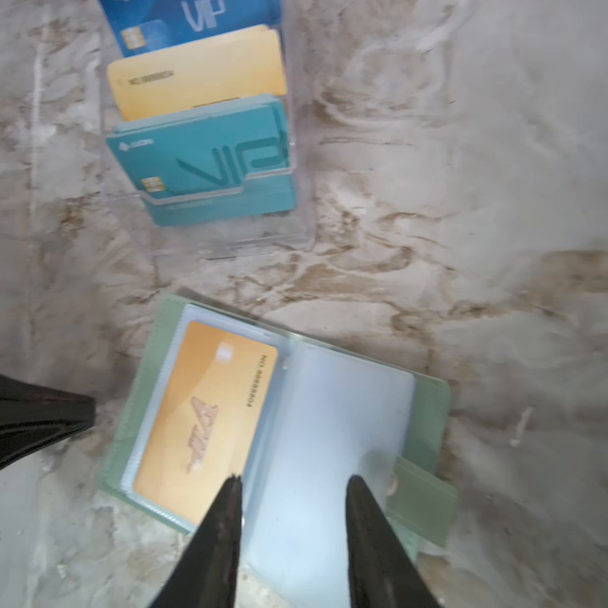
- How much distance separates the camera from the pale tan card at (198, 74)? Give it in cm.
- Approx. 16.5 centimetres.
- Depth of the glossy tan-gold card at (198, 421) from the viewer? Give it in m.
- Approx. 0.172 metres.
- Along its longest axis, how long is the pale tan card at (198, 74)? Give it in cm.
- Approx. 8.8 centimetres.
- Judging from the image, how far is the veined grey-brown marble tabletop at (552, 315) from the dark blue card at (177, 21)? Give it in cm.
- Approx. 22.9 centimetres.
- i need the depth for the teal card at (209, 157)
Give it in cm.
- Approx. 17.2 centimetres.
